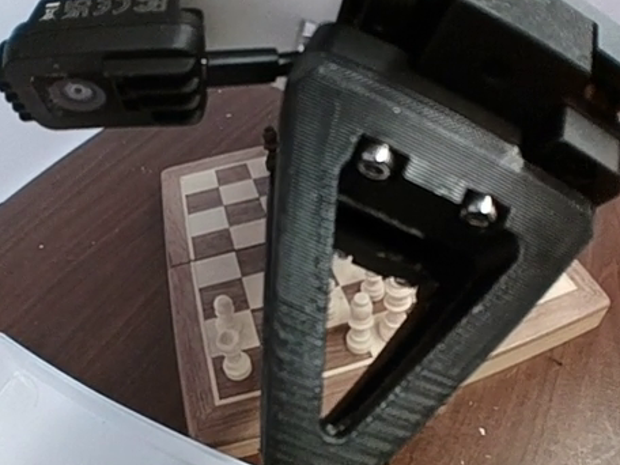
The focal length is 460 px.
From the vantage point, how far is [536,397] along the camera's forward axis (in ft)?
0.820

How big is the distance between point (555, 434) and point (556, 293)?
9.8 cm

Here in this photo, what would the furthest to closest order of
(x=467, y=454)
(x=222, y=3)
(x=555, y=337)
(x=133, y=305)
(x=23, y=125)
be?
(x=23, y=125)
(x=133, y=305)
(x=555, y=337)
(x=467, y=454)
(x=222, y=3)

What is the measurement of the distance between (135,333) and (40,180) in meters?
0.307

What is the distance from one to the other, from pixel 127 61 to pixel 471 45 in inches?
2.76

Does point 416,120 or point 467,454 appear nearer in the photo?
point 416,120

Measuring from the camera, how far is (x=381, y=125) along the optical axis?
0.075 meters

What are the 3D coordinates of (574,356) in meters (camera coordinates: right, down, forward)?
(0.180, 0.083, 0.268)

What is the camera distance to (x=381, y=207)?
0.089 metres

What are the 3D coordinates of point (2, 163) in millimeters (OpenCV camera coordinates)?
(-381, -89, 477)

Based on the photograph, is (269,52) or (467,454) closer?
(269,52)

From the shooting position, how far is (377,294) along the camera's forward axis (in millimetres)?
284

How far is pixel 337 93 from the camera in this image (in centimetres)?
7.4

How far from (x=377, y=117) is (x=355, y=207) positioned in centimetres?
2.3

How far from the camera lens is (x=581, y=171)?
75mm

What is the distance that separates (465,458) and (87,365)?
258 millimetres

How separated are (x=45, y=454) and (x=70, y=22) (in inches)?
10.45

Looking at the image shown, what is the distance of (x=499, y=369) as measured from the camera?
0.267 meters

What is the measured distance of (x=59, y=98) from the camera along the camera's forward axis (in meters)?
0.098

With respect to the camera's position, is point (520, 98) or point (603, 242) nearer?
point (520, 98)

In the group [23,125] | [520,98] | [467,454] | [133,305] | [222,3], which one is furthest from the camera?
[23,125]

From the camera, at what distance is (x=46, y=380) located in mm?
260

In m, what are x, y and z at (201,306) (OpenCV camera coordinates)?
(-0.071, 0.049, 0.294)
